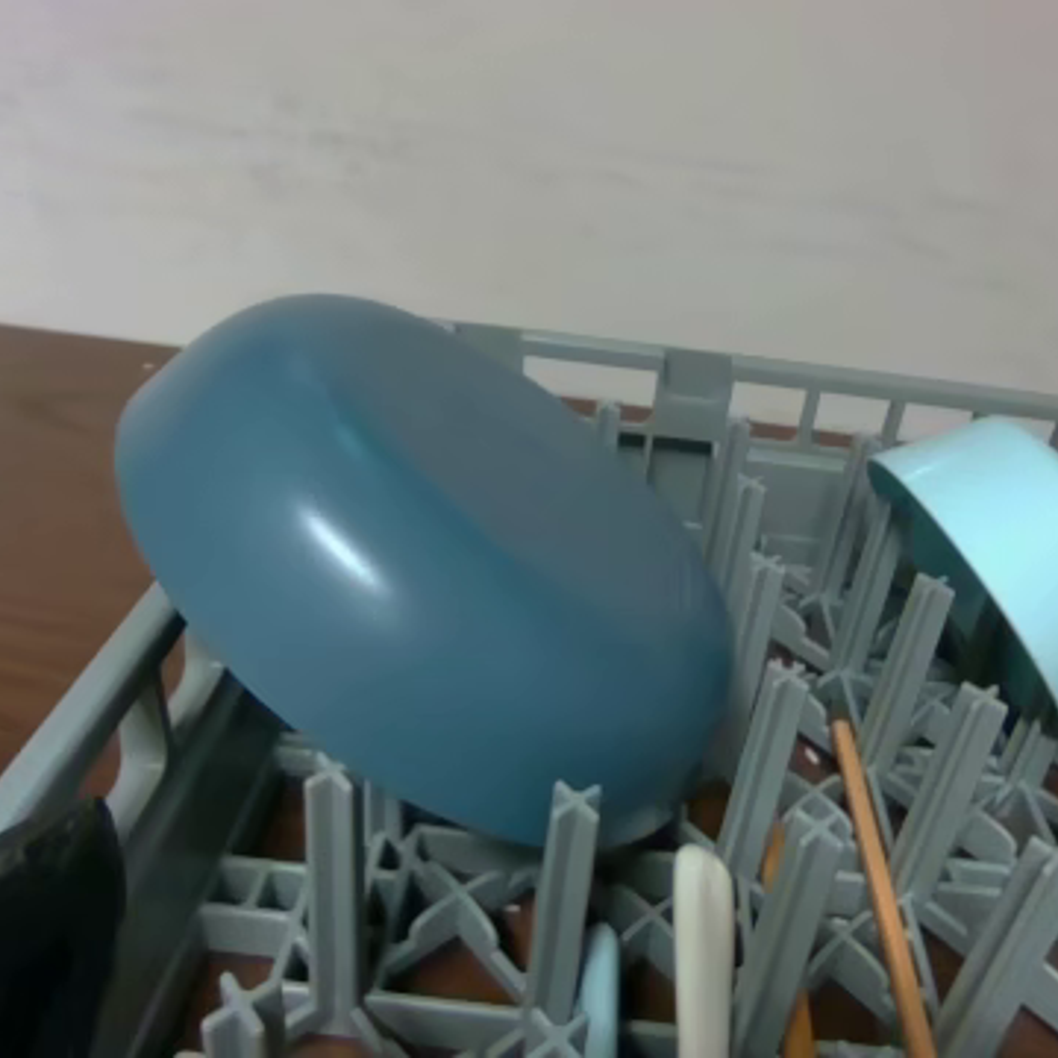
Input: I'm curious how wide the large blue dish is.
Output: Approximately 17.3 cm
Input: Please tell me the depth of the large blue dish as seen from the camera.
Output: Approximately 21.1 cm
